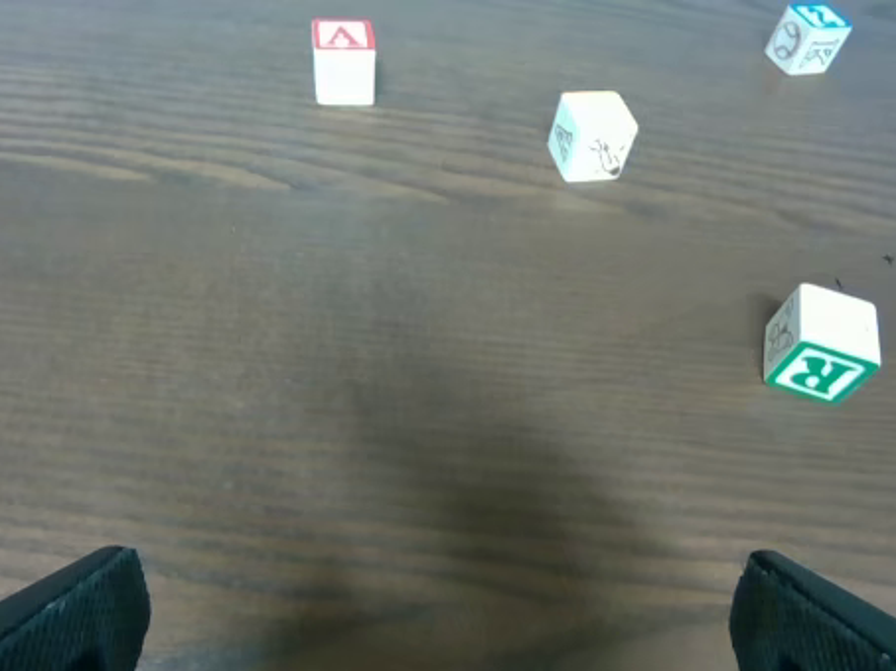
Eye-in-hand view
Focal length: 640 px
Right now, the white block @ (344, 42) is 28.9 cm from the gripper tips.
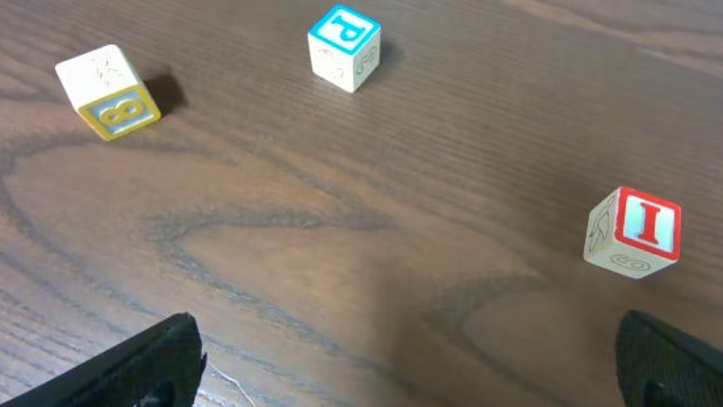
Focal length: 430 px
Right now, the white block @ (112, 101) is 19.4 cm from the gripper tips.
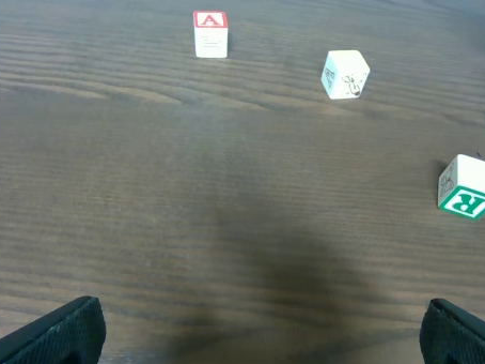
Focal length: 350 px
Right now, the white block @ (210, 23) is 29.0 cm from the gripper tips.
